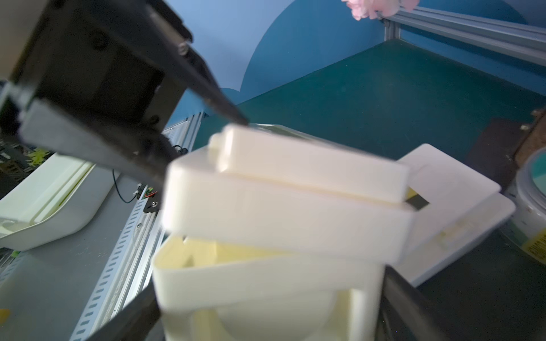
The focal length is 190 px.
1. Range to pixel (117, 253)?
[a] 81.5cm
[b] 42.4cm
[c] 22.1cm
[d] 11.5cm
b
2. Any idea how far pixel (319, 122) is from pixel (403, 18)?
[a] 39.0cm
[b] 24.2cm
a
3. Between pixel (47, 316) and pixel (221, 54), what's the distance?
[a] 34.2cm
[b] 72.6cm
b
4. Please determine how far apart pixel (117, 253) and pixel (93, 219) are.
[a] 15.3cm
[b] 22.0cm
b
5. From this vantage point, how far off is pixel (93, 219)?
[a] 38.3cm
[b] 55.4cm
b
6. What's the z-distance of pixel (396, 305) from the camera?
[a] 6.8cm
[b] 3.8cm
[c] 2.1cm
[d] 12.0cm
a
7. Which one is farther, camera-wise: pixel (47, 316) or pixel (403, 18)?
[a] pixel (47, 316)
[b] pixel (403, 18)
b
